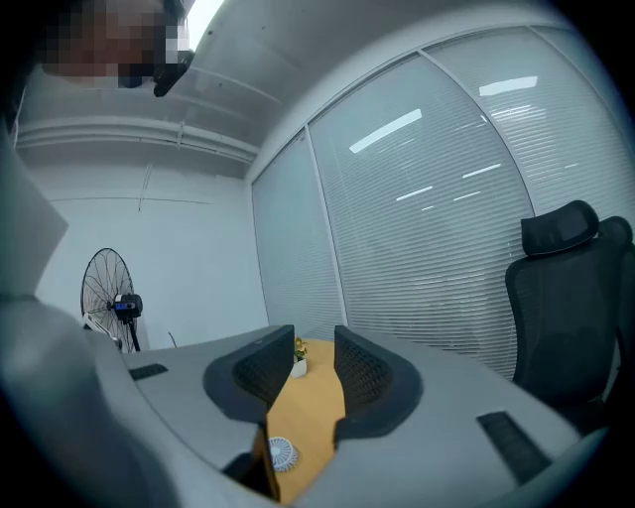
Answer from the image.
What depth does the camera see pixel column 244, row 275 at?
roughly 1.763 metres
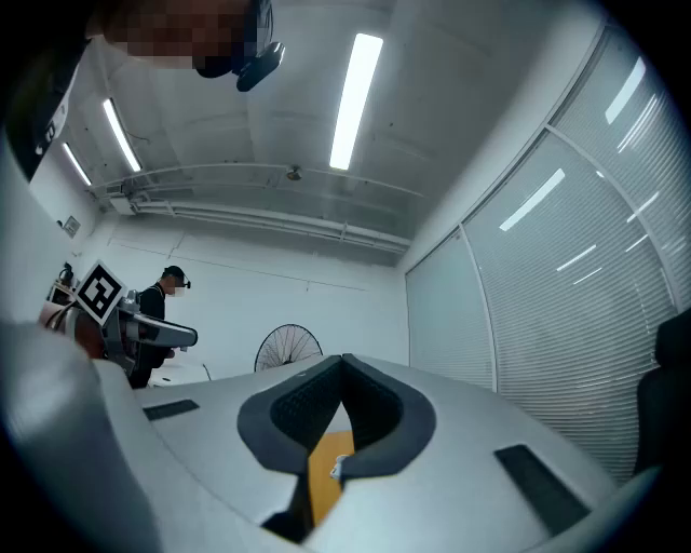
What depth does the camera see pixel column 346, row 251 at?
roughly 2.777 metres
